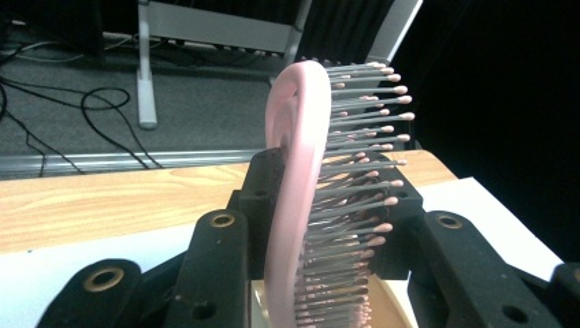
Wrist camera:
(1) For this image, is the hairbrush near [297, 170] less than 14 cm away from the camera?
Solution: yes
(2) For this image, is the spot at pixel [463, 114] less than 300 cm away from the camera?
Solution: yes
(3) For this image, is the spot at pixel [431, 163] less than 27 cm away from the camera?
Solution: no
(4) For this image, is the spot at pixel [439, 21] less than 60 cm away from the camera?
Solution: no
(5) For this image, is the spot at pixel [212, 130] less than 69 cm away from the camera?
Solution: no
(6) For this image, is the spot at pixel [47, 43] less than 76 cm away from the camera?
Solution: no
